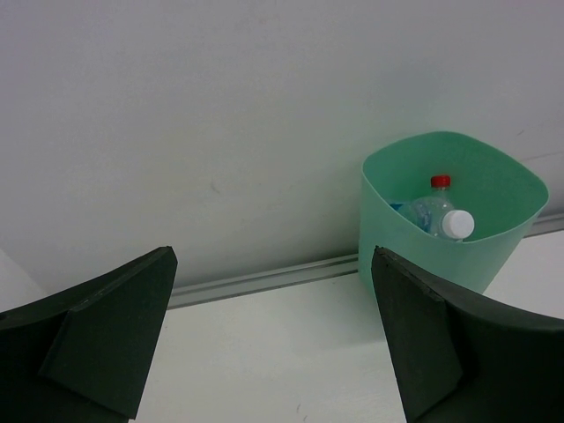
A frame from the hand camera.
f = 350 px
Query: Seen from the camera, which is farther off, the point at (421, 342) or the point at (21, 350)? Tell me briefly.
Result: The farther one is the point at (421, 342).
Query: Which object has the greater depth, the point at (346, 44) or the point at (328, 311)? Tell me briefly.
Result: The point at (328, 311) is deeper.
Query: I'd like to know the distance between the point at (328, 311) and the point at (411, 72). A rough figure will do. Tell me briefly.
Result: Just about 17 in.
Query: If I'm looking through this camera, how far away is the point at (411, 72)? A rough figure will do. Tell me briefly.
Result: The camera is 20 in from the point at (411, 72).
